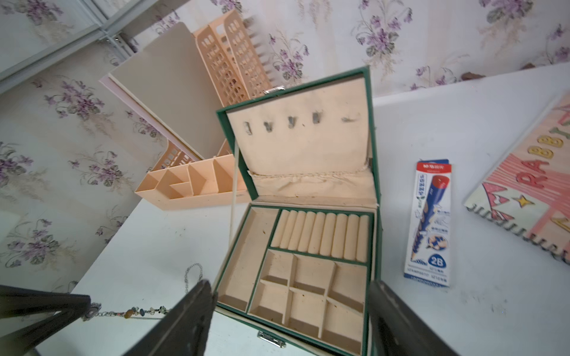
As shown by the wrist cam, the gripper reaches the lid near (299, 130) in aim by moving up.
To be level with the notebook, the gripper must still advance 166 millimetres.
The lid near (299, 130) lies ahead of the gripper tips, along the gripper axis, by 231 millimetres.
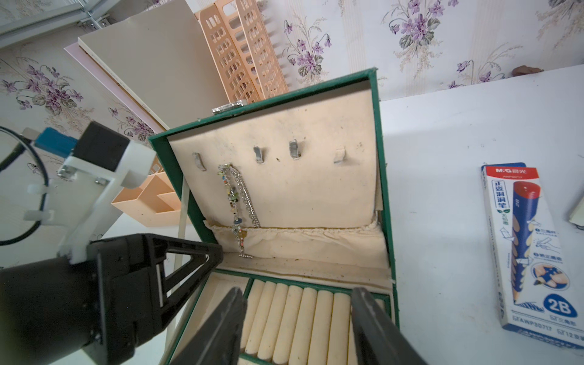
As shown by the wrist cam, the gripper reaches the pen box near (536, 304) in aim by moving down.
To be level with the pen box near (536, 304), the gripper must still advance 53 millimetres.
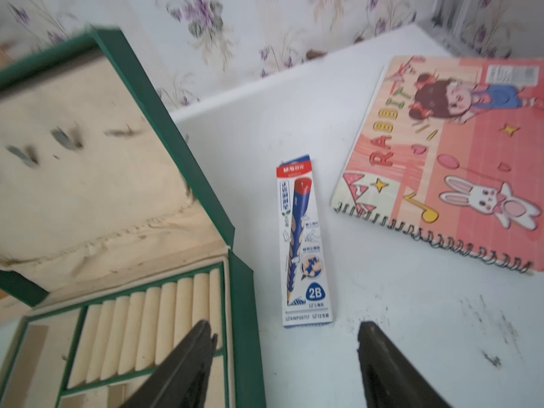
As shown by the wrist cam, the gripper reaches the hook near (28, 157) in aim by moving up.
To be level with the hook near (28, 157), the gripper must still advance 105 millimetres.
